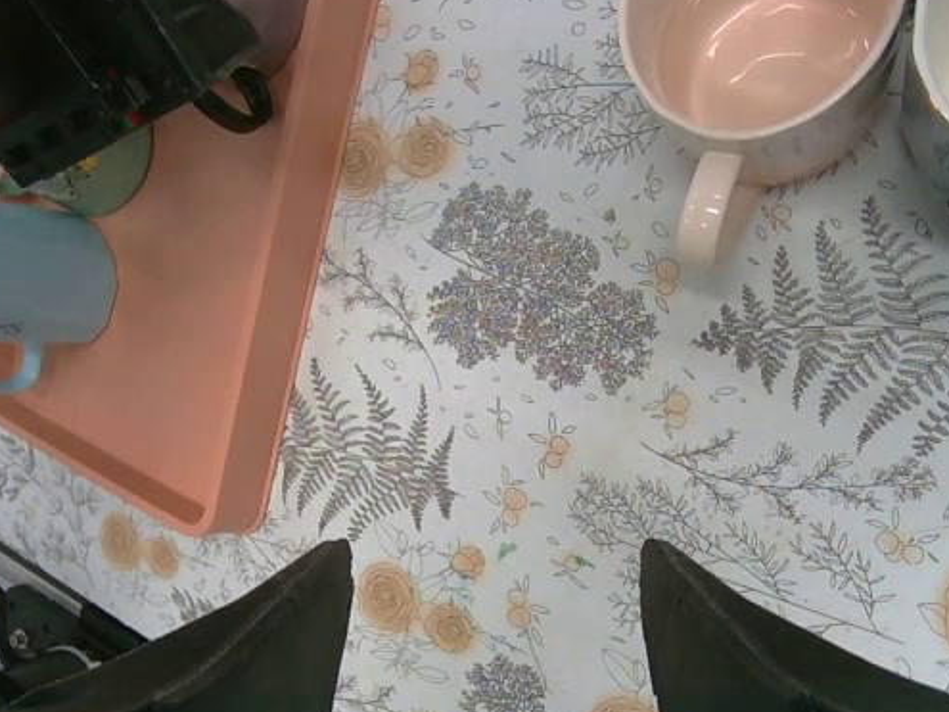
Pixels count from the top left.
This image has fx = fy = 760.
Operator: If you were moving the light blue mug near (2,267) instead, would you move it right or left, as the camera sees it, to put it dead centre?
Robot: Right
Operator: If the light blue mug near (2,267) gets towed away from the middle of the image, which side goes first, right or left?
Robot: Left
